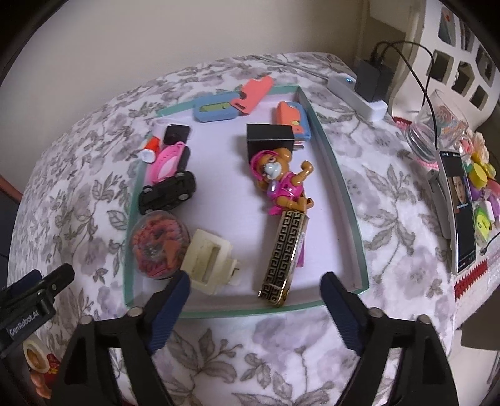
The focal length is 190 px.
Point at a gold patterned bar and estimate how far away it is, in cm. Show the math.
Pixel: (289, 243)
Opposite edges: (270, 302), (297, 212)
Span in the image = √((297 − 270)² + (302 − 212)²) = 94 px
Real span ≈ 7.9 cm
Depth = focal length × real span / span in the image = 190 × 7.9 / 94 = 16.0 cm
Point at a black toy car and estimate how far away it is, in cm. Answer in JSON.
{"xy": [176, 189], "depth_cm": 19.3}
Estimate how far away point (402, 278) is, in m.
0.157
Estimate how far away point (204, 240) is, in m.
0.164
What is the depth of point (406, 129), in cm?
23.9
